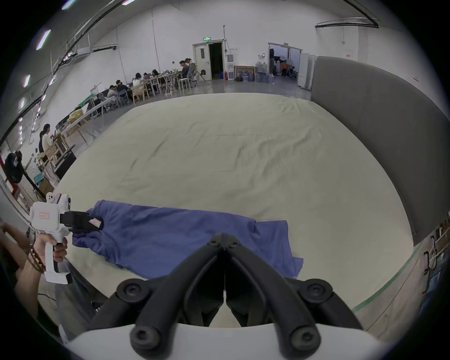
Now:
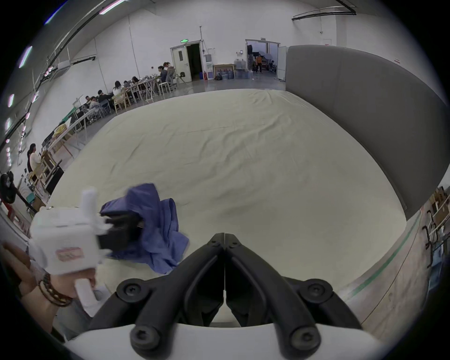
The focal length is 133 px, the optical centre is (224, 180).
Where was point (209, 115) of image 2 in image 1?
[239, 119]
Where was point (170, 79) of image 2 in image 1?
[191, 76]
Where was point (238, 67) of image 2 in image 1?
[259, 70]
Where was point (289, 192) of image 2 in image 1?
[322, 213]
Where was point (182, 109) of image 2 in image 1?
[209, 109]
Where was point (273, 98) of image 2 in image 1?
[300, 108]
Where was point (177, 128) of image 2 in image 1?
[206, 129]
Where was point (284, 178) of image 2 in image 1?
[319, 197]
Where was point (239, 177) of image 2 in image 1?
[277, 192]
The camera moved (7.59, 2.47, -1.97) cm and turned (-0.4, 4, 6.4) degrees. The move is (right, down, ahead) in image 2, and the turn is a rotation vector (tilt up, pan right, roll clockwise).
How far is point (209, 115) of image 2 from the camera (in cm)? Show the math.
In image 1: (239, 119)
Lens distortion: too large to triangulate
Estimated depth ≈ 64.5 cm
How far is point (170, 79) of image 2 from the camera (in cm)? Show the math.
In image 1: (191, 76)
Lens distortion: too large to triangulate
Estimated depth ≈ 384.1 cm
